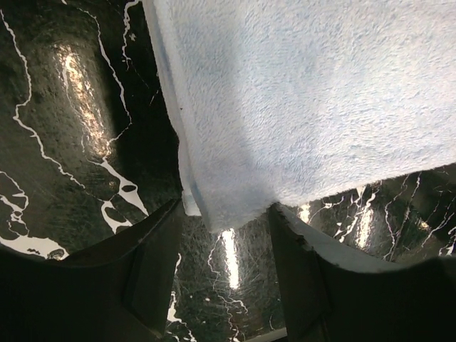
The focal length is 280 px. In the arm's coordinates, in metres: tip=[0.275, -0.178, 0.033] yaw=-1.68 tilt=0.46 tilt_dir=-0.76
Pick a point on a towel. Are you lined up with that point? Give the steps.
Towel: at (301, 101)
Where the gripper would land: (225, 209)
Error right in the image ≈ 0.040 m
Error up in the image ≈ 0.055 m
Image right, in the arm's axes = (cos(yaw), sin(yaw)) = (cos(-1.68), sin(-1.68)) = (-0.109, -0.994)
Image up, in the arm's axes = (-sin(yaw), cos(yaw)) = (0.994, -0.109)
Move = error right * image right + error up * image up = 0.040 * (-0.109, -0.994) + 0.055 * (0.994, -0.109) = (0.050, -0.046) m
New position = tip + move = (0.275, -0.178) + (0.050, -0.046) = (0.325, -0.224) m
Length of the move = sqrt(0.050^2 + (-0.046)^2) = 0.068 m
Lined up (within 0.02 m)? 0.068 >= 0.02, so no
